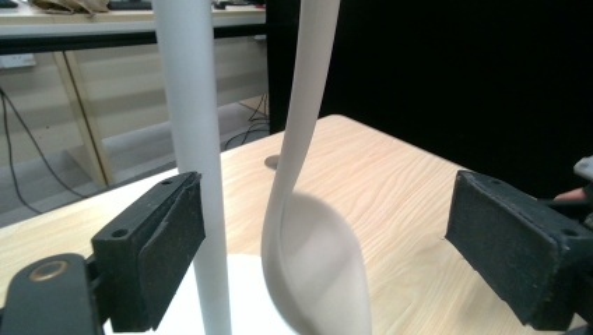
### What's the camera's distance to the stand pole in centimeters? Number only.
11.7

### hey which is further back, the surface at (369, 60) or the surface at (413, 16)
surface at (369, 60)

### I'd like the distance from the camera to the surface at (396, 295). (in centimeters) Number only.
31.2

